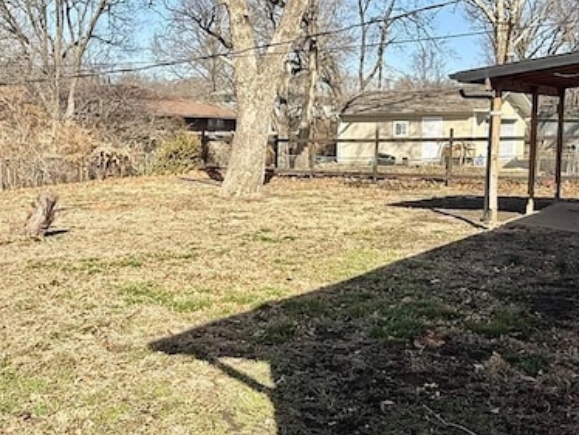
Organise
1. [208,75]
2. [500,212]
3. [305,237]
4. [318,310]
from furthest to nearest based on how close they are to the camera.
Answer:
[208,75] → [500,212] → [305,237] → [318,310]

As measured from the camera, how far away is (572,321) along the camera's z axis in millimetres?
4227

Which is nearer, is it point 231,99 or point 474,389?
point 474,389

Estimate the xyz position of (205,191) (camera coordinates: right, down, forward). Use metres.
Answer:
(-1.85, -0.59, 12.59)

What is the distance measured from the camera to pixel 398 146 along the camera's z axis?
26841 mm

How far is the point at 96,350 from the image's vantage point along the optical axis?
372 cm

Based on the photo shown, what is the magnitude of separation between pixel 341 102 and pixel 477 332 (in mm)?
25399

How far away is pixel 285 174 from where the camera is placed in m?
16.0

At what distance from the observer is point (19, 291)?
16.4 ft

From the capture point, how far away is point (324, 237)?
291 inches

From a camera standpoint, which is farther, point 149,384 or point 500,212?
point 500,212

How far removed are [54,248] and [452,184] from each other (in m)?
9.28

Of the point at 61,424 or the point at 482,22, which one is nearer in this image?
the point at 61,424

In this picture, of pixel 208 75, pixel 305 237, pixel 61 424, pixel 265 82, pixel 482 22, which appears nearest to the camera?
pixel 61 424

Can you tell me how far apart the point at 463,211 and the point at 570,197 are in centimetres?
315

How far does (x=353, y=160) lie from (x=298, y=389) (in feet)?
74.9

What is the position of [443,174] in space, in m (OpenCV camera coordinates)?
(3.88, -1.11, 14.46)

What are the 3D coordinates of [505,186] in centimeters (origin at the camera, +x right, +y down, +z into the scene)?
(485, -71, 1292)

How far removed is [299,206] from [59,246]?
462 centimetres

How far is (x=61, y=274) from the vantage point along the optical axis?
5552mm

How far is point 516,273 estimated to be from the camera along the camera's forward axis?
5487 millimetres

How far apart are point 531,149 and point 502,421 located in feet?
24.4

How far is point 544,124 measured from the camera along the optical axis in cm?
2916
